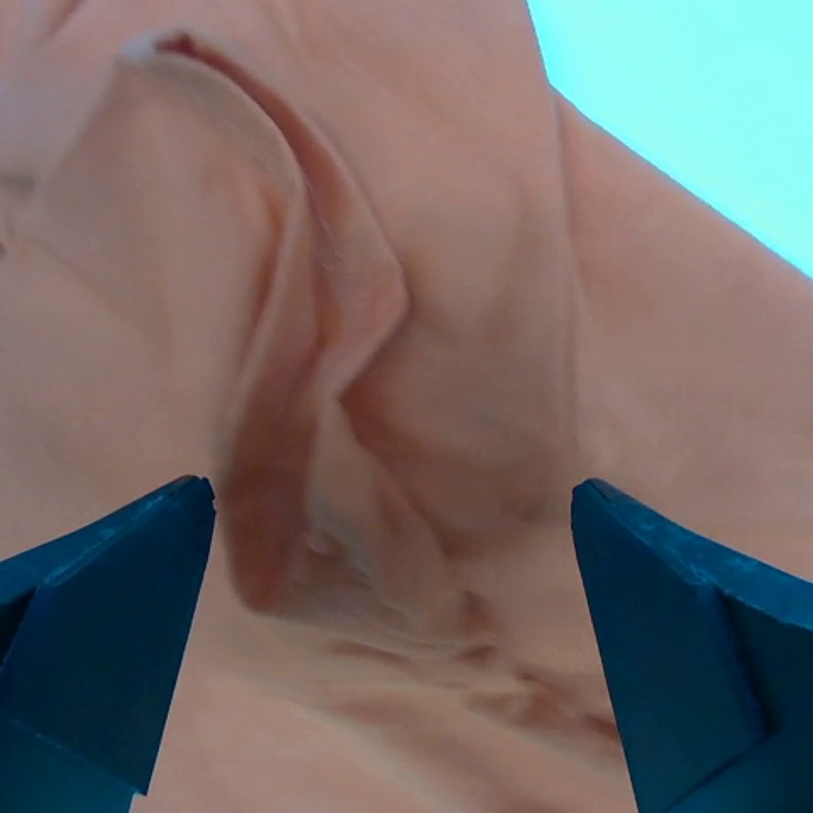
The along-axis distance from the fingertips to the cloth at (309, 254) works out to 1.9 in.
Measured sideways from the fingers, the position of the cloth is 0.8 in to the left.
